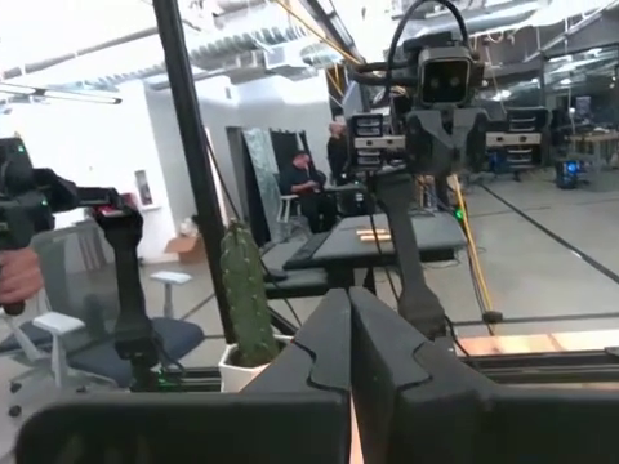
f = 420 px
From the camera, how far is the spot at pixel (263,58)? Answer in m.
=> 5.86
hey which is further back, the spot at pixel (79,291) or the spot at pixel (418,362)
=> spot at pixel (79,291)
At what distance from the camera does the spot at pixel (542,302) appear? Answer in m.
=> 3.00
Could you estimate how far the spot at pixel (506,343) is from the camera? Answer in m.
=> 0.86
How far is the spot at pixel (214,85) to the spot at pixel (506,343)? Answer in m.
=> 5.78
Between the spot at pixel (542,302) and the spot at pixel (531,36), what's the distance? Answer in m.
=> 4.32
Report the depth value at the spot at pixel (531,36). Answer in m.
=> 5.63
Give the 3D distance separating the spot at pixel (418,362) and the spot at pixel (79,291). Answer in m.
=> 2.30
